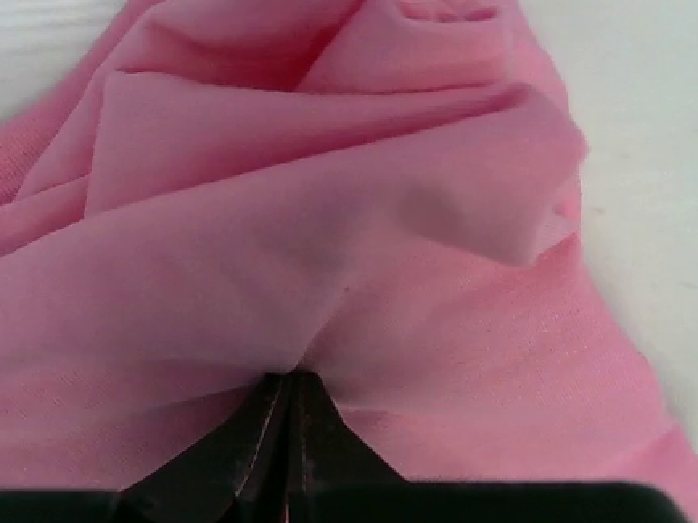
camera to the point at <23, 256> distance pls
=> Roughly 12.4 cm
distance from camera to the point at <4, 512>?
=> Roughly 3.2 cm
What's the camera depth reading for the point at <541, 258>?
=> Roughly 14.3 cm
